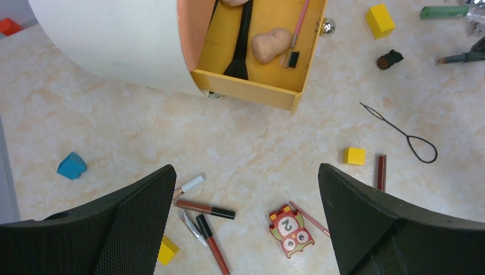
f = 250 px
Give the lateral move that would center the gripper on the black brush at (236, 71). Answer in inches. About 0.5 in left, I think.
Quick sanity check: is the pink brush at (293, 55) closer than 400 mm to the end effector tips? Yes.
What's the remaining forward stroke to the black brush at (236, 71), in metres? 0.196 m or so.
